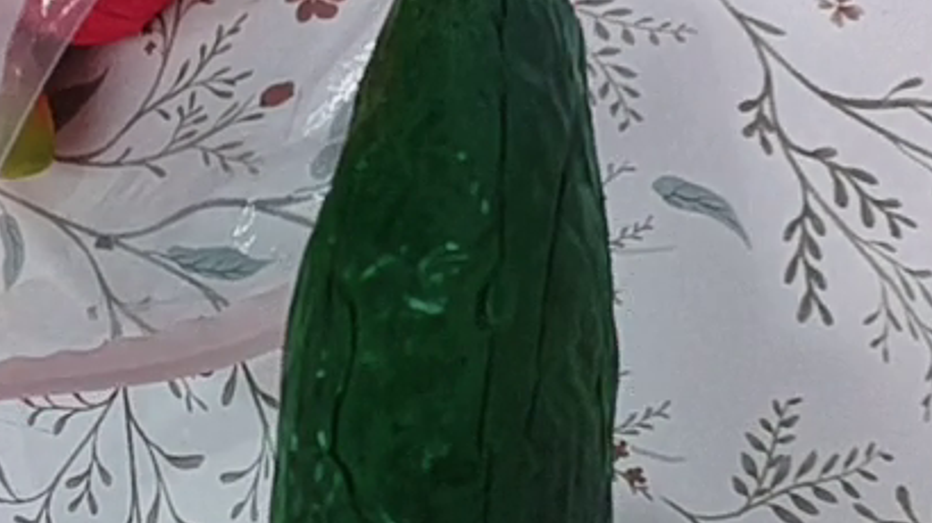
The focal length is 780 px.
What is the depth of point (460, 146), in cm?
7.8
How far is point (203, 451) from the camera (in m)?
0.18
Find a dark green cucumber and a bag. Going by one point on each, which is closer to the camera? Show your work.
Dark green cucumber: at (444, 508), depth ≈ 6.6 cm
Bag: at (135, 264), depth ≈ 19.2 cm
Compare the depths: 6.6 < 19.2
Closer to the camera: dark green cucumber
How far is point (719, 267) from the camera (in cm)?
15.8
